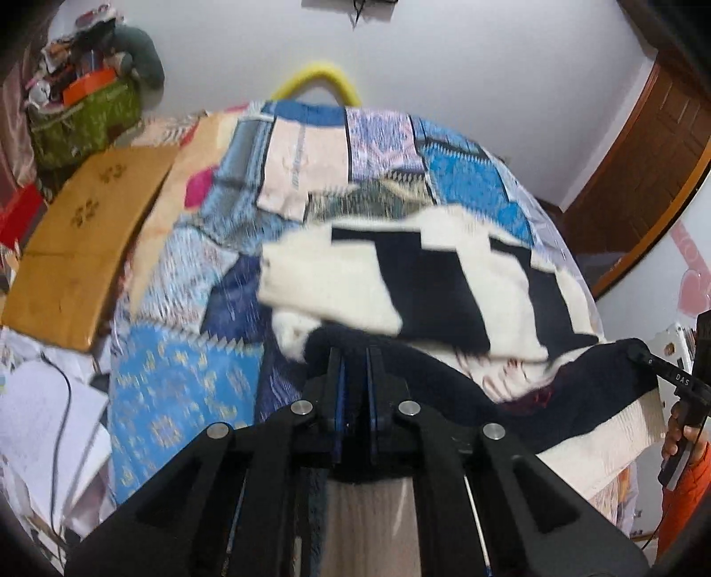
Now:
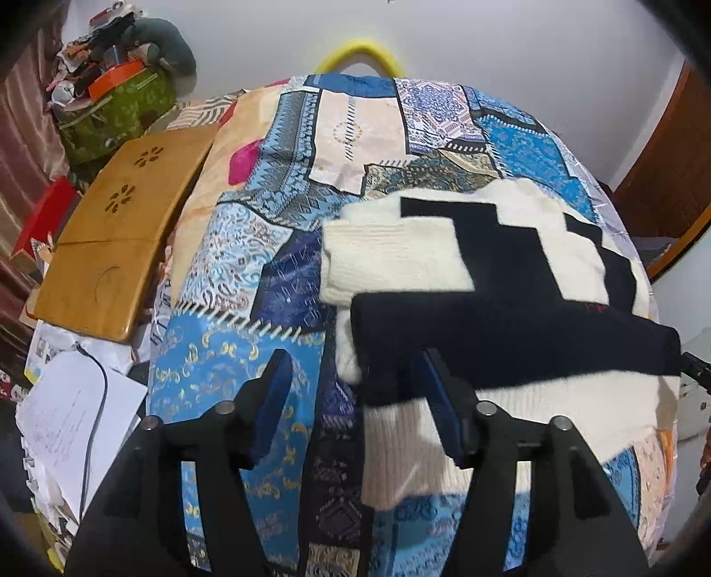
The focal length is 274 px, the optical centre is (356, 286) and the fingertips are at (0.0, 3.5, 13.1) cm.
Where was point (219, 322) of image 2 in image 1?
[173, 335]
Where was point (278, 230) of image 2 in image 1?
[226, 254]
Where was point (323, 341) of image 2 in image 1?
[262, 353]
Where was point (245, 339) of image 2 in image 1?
[195, 351]
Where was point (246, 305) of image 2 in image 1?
[197, 320]
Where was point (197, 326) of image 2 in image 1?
[154, 337]
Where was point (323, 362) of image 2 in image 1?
[261, 371]
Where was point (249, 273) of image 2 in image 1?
[199, 291]
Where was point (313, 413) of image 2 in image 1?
[252, 413]
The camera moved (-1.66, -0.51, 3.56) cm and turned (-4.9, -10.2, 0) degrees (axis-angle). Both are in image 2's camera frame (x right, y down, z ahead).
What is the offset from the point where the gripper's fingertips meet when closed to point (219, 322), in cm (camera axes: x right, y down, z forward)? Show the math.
Match in image 1: (173, 335)
Lens distortion: too large to triangulate
Depth by eye ≈ 22.2 cm
Right of the camera ≈ -12.3 cm
Down from the camera ≈ 3.3 cm
Offset = (right, down, depth) - fingertips = (-12.3, 3.3, 22.2) - (0.0, 3.5, 13.1) = (-12.3, -0.2, 9.1) cm
Between the fingers? no
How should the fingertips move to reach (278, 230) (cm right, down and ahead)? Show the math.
Match in image 1: (226, 254)
Lens distortion: small
With the camera's turn undone = (226, 254) rotated by (4.9, 10.2, 0) degrees = (280, 233)
Shift in y = 233 - 230 = 3 px, too small to triangulate
Depth by eye ≈ 30.4 cm
Right of the camera ≈ -9.0 cm
Down from the camera ≈ -6.5 cm
Offset = (right, down, depth) - fingertips = (-9.0, -6.5, 30.4) - (0.0, 3.5, 13.1) = (-9.0, -10.0, 17.3) cm
Between the fingers? no
